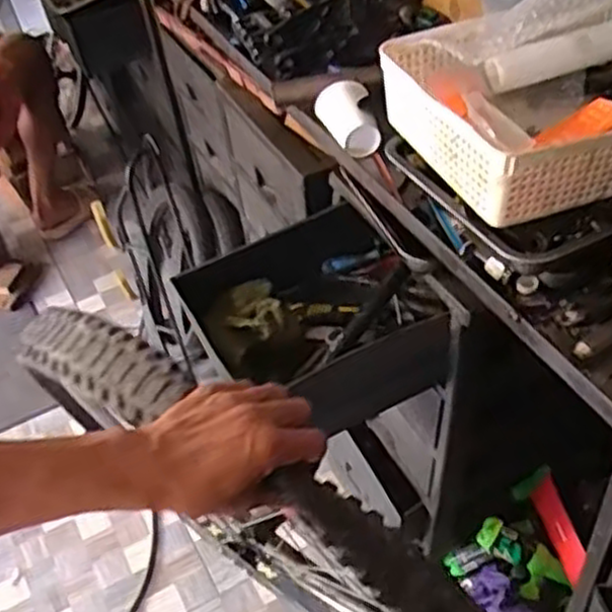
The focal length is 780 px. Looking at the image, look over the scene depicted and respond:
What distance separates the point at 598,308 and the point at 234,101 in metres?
0.864

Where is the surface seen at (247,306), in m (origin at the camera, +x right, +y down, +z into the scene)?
(-0.084, 0.001, 1.140)

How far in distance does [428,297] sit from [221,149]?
0.679 metres

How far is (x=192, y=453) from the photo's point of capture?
0.521m

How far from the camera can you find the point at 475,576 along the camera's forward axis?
1364 mm

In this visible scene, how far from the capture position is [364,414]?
1.047m

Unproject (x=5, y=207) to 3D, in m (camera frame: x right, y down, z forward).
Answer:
(-0.899, -0.294, 2.415)

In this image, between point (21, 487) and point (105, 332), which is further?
point (105, 332)

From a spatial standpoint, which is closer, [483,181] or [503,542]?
[483,181]

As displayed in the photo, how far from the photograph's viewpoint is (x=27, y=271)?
218.5 cm

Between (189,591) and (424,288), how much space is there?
0.790m

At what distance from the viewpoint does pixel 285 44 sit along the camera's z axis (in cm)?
118.0

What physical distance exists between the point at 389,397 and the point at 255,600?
2.182ft

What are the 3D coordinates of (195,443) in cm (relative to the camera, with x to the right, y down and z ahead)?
(-7.5, 9.3, 52.6)

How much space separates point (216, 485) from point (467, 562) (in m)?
0.998

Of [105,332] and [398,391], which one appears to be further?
[398,391]

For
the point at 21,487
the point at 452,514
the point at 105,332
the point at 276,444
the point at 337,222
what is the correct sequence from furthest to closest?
1. the point at 452,514
2. the point at 337,222
3. the point at 105,332
4. the point at 276,444
5. the point at 21,487

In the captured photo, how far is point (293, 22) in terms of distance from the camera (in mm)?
1177

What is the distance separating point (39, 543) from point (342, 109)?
3.746ft

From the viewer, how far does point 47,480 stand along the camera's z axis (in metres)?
0.488

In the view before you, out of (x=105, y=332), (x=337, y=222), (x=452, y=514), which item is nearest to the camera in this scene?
(x=105, y=332)

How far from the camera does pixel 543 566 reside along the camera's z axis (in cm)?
130.0

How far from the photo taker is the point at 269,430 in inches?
20.96
